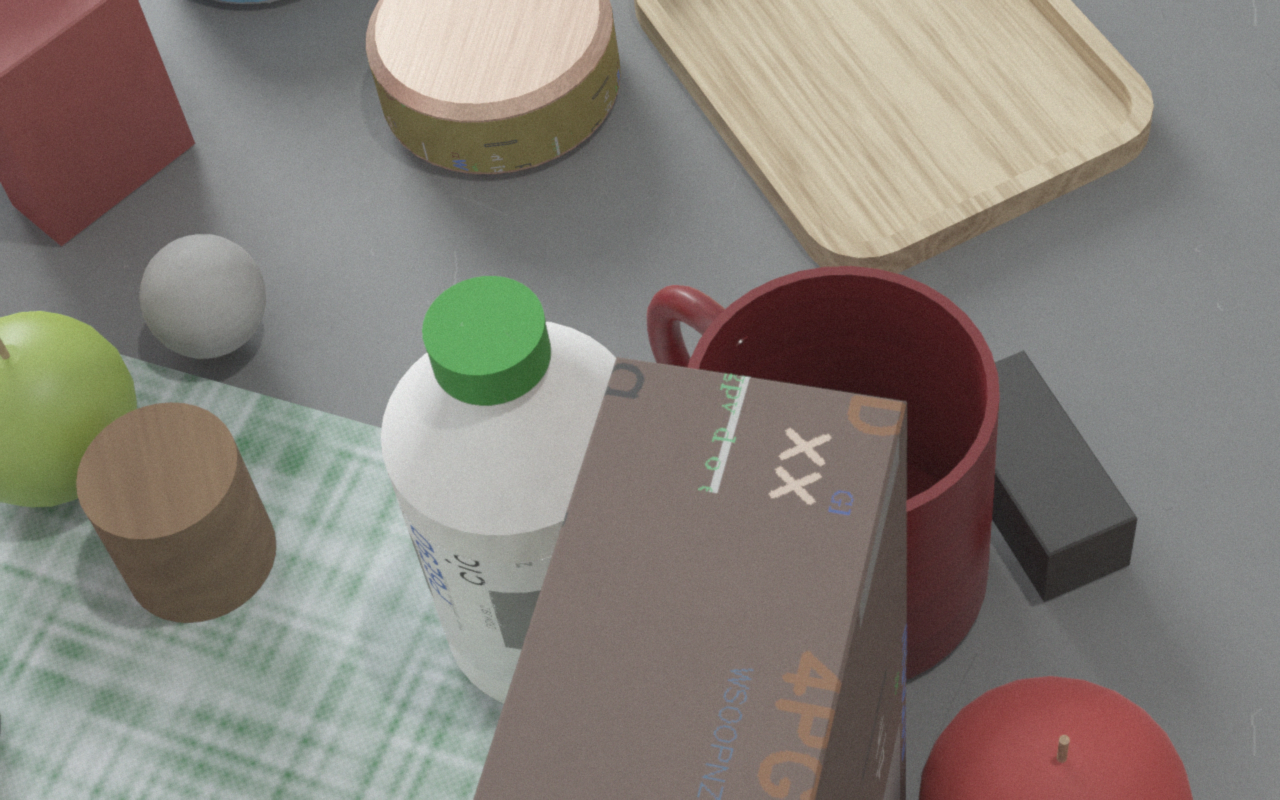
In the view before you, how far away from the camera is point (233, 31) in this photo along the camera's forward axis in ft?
2.620

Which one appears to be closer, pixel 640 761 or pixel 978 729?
pixel 640 761

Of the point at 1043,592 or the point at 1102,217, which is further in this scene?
the point at 1102,217

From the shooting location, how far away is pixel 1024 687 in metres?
0.555

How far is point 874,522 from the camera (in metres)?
0.420

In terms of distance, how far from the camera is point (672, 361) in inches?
25.14

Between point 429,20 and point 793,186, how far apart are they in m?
0.139

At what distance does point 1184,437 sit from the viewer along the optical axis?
0.658 meters

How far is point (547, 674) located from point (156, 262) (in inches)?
12.75

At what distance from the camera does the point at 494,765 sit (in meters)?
0.398

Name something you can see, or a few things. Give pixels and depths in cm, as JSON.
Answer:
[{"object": "block", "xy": [1053, 489], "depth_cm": 62.1}, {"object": "ball", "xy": [202, 296], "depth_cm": 67.9}]

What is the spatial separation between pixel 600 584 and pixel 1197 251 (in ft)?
1.136

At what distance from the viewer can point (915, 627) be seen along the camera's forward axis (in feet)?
1.952

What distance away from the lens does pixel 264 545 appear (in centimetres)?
65.2

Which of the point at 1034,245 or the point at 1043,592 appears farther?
the point at 1034,245

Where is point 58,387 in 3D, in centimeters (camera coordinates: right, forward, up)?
(-17.2, 64.3, 0.4)

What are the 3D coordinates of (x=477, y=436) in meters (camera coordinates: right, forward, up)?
(-0.040, 0.536, -0.009)

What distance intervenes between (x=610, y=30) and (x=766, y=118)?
2.40 inches
